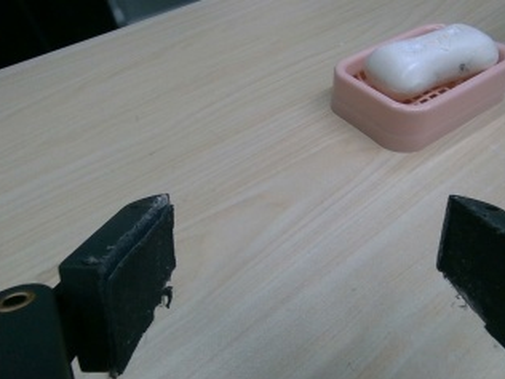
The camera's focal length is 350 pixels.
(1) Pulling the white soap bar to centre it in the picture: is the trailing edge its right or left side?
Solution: right
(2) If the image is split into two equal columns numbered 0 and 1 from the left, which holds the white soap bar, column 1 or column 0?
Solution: column 1
